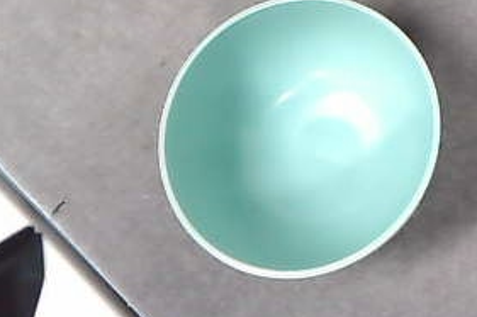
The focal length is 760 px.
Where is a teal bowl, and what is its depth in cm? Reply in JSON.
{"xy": [301, 127], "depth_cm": 36.6}
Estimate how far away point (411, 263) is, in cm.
33.5
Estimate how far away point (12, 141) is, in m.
0.421
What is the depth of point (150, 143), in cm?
39.5
